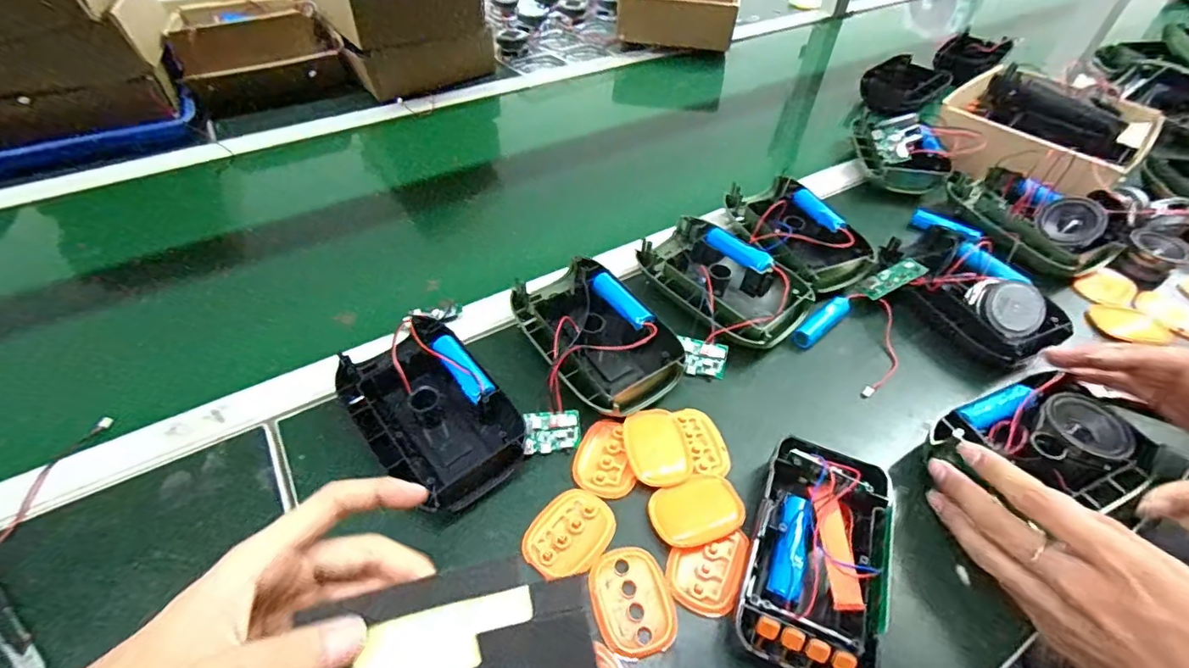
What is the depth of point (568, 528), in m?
0.35
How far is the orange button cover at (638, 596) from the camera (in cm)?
32.9
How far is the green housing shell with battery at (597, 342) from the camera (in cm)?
44.9
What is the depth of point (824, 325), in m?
0.48
